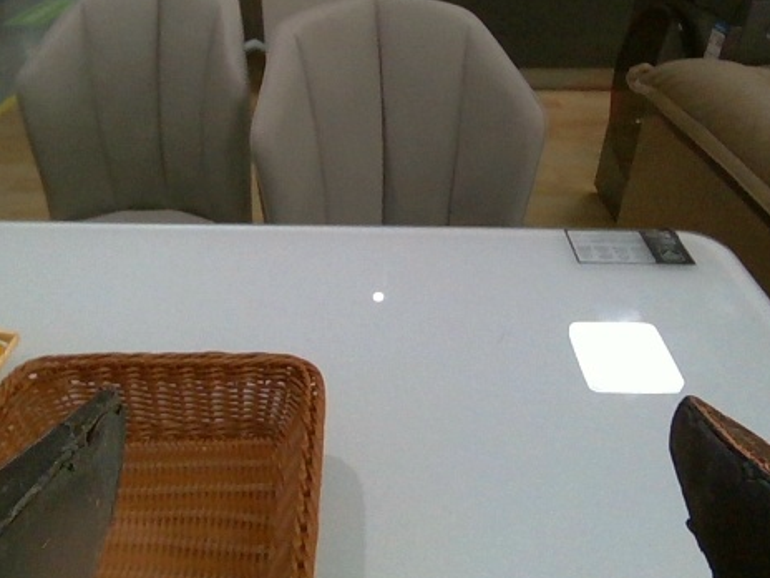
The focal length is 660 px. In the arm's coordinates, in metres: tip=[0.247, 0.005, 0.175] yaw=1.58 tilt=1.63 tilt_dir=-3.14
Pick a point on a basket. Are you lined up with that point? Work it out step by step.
Basket: at (204, 572)
Where the gripper would land if it went straight down: below the image
Error right in the image ~ -0.107 m
Error up in the image ~ 0.213 m
Image right, in the arm's axes = (cos(yaw), sin(yaw)) = (cos(1.58), sin(1.58)) = (-0.009, 1.000)
Image up, in the arm's axes = (-sin(yaw), cos(yaw)) = (-1.000, -0.009)
Move = error right * image right + error up * image up = -0.107 * (-0.009, 1.000) + 0.213 * (-1.000, -0.009) = (-0.212, -0.109) m
Target = tip + move = (0.247, 0.005) + (-0.212, -0.109) = (0.035, -0.104) m
Distance to move = sqrt((-0.212)**2 + (-0.109)**2) = 0.238 m
Lined up (within 0.02 m)? 0.238 >= 0.02, so no
